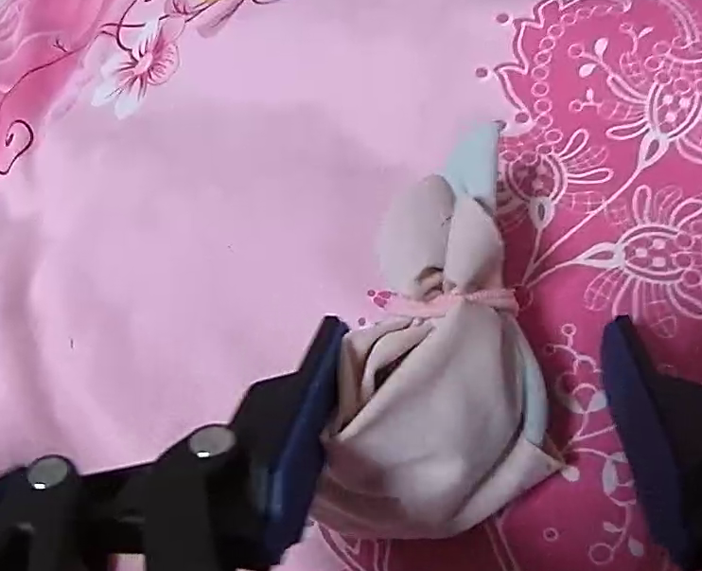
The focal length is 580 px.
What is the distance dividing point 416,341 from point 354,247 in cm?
6.3

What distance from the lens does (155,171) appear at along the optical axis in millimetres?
224

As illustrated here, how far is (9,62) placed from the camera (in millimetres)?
343

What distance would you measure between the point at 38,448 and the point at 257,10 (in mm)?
204

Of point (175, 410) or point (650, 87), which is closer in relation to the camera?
point (650, 87)

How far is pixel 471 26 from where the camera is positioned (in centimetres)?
18.5

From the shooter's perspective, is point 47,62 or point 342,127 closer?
point 342,127

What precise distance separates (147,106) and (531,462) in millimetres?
224

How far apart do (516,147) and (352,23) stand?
9.7 centimetres

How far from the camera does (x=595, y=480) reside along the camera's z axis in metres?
0.113

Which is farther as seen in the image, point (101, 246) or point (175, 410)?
point (101, 246)

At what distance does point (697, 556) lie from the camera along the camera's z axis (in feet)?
0.201

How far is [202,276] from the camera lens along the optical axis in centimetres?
18.6

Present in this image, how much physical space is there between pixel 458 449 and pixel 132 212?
0.167m

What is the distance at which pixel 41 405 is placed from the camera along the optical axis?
0.187 meters

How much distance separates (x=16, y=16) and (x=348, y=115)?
0.378 metres

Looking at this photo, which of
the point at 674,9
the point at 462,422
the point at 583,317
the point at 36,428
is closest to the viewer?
the point at 462,422

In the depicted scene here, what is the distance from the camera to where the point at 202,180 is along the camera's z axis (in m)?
0.207

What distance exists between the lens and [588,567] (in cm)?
10.6

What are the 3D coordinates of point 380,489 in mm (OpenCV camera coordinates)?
(4, 38, 105)

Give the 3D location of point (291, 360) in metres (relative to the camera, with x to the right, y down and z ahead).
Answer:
(-0.017, 0.021, 0.158)

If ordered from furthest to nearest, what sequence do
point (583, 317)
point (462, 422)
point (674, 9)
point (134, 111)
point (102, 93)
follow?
1. point (102, 93)
2. point (134, 111)
3. point (674, 9)
4. point (583, 317)
5. point (462, 422)

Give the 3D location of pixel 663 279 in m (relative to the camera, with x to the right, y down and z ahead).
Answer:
(0.073, 0.001, 0.124)
